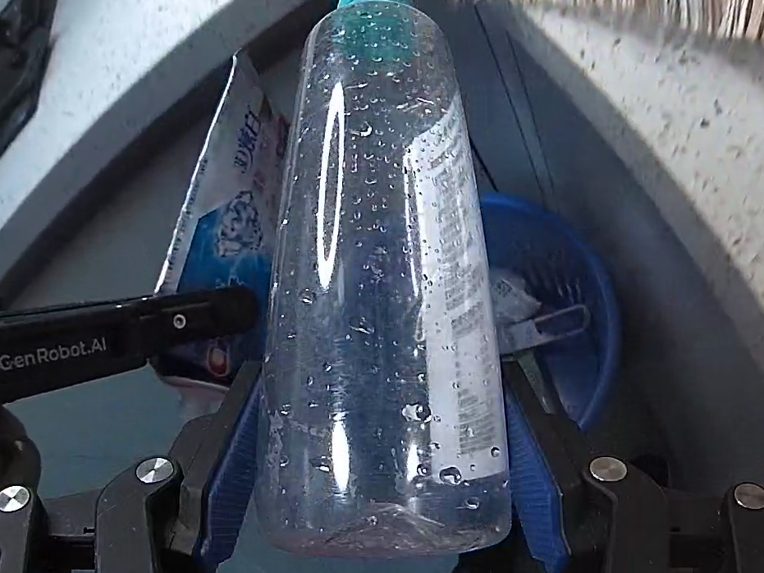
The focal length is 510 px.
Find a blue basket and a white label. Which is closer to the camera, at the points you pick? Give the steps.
Blue basket: at (530, 242), depth ≈ 45.8 cm
White label: at (466, 405), depth ≈ 10.0 cm
Compare the depths: 10.0 < 45.8
Closer to the camera: white label
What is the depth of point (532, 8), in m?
0.157
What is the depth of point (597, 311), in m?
0.375
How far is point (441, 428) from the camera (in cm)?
9.7
